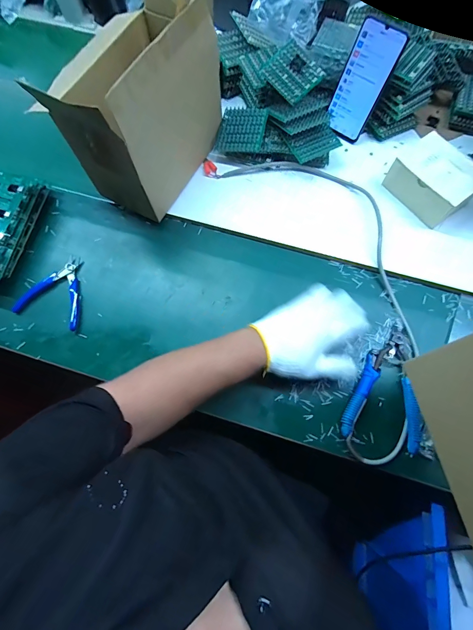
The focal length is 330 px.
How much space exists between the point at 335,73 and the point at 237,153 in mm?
213

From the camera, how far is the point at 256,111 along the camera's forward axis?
58.7cm

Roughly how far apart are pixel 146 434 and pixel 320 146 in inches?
21.19

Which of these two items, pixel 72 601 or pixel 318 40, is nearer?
pixel 72 601

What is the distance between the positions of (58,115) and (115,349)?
0.33 metres

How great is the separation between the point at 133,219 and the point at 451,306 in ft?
1.82

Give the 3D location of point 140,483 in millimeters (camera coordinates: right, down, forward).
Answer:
(-80, 140, 276)

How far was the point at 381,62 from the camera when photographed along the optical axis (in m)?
0.52

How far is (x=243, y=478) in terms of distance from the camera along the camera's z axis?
0.39m

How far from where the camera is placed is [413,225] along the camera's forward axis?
1.889 ft

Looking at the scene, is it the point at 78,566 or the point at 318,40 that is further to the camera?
the point at 318,40

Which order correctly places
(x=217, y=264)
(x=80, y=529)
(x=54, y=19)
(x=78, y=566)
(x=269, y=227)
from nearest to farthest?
(x=78, y=566)
(x=80, y=529)
(x=217, y=264)
(x=269, y=227)
(x=54, y=19)

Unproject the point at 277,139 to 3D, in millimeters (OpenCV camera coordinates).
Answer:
(73, -308, 583)

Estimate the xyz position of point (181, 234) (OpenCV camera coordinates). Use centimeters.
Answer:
(-9.6, -14.1, 58.3)

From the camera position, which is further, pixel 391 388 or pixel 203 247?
pixel 203 247

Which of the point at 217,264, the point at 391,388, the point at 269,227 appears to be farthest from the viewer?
the point at 269,227

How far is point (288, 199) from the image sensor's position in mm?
619

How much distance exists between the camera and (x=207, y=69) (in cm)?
48.6

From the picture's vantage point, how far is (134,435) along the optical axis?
15.25 inches

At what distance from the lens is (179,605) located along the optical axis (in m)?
0.20

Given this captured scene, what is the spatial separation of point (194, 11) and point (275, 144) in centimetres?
22.5

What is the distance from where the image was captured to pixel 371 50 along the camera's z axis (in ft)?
1.71

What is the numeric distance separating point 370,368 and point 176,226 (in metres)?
0.40
